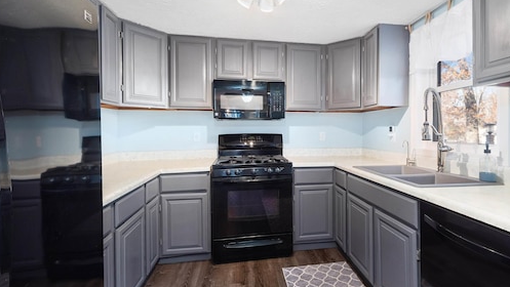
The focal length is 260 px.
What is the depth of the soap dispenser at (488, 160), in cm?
161.8
